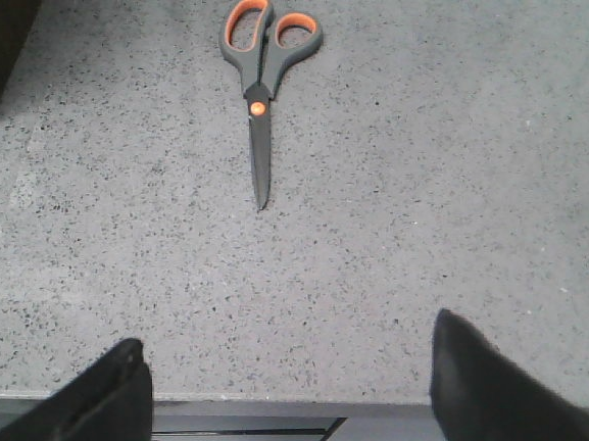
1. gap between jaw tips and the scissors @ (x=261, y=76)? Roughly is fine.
295 millimeters.
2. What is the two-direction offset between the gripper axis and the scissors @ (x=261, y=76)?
22 millimeters to the left, 49 millimeters up.
